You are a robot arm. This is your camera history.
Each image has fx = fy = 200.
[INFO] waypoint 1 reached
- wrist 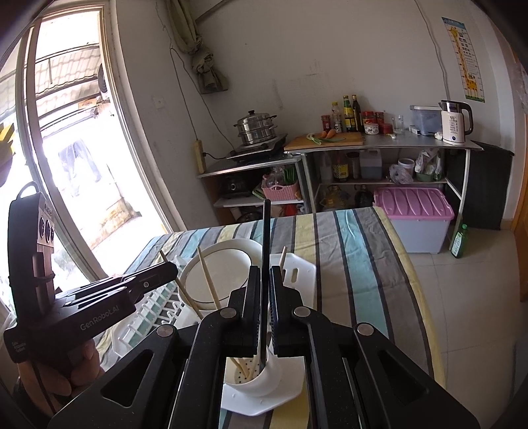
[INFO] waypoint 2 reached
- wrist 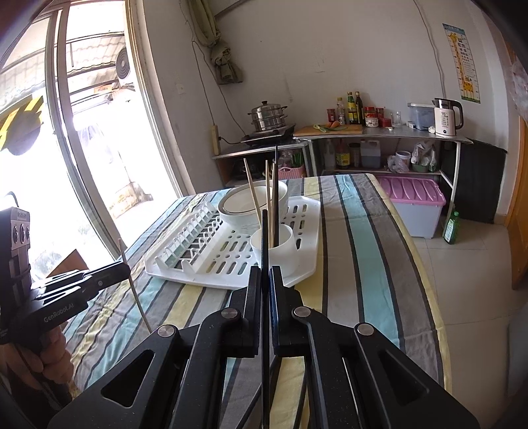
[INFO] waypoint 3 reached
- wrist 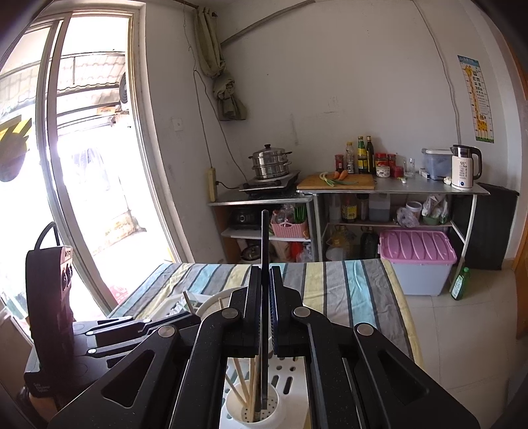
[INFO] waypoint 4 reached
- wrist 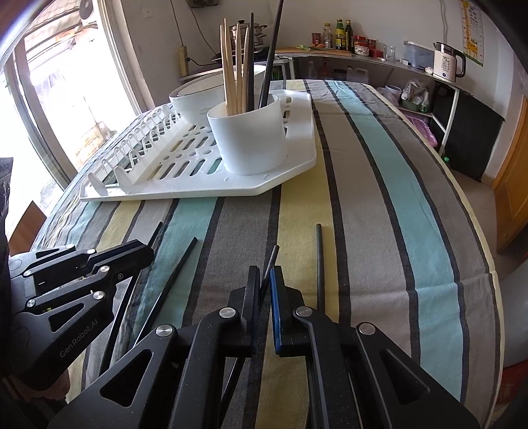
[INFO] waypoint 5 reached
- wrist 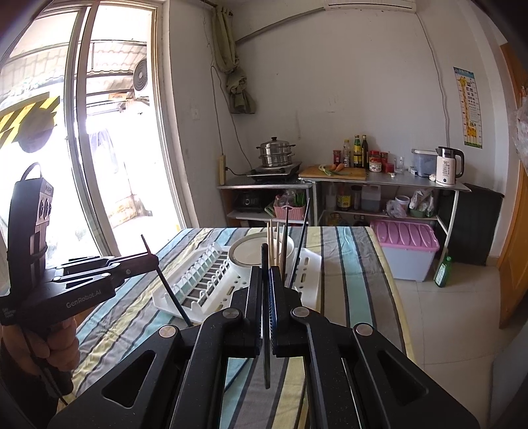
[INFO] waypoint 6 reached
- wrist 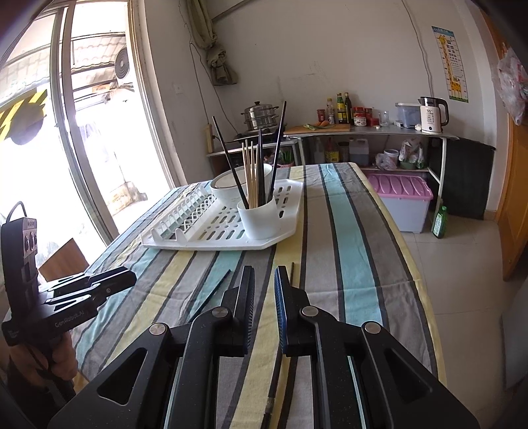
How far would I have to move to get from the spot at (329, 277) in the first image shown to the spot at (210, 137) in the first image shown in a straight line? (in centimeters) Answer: Roughly 141.1 cm.
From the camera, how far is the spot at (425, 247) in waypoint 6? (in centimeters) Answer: 103.3 cm or so.
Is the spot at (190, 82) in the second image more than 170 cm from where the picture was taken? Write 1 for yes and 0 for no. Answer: 0
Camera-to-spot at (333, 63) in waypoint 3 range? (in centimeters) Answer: That's 105.4 cm.
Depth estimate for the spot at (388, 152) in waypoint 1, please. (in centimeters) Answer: 116.3 cm, roughly.
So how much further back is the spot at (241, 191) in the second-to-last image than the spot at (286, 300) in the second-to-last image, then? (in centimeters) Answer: Estimated 156.1 cm.
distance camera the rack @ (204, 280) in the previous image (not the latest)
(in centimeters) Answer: The depth is 48.9 cm.
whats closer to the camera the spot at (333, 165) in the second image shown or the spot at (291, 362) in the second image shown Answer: Going with the spot at (291, 362) in the second image shown.
